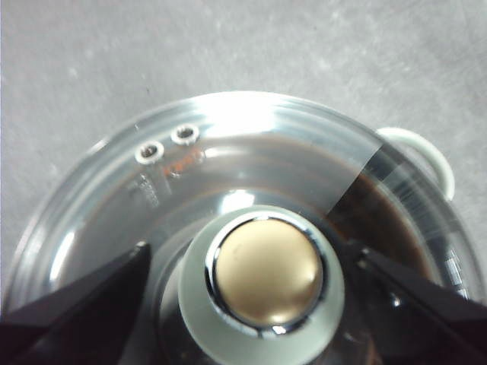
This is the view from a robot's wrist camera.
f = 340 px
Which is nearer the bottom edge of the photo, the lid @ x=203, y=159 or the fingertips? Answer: The fingertips are nearer the bottom of the photo than the lid @ x=203, y=159.
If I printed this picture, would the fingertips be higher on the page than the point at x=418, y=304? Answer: Yes.
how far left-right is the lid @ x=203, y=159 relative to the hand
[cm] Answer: Around 3.0 cm to the left.
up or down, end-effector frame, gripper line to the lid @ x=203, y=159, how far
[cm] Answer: A correction of 0.8 cm up.
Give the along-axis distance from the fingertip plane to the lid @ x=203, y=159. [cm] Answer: Roughly 10.1 cm.
